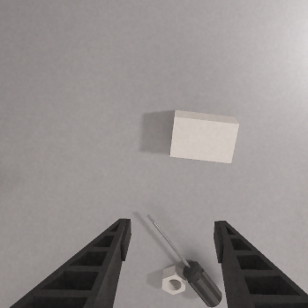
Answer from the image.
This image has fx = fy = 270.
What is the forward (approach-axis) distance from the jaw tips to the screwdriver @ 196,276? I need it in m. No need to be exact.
0.10 meters.
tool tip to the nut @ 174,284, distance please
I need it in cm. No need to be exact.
20 centimeters.
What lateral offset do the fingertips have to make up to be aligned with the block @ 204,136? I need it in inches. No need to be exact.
1 inch right.
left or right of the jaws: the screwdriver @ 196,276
Right.
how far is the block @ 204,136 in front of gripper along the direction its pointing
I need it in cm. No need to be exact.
9 centimeters.
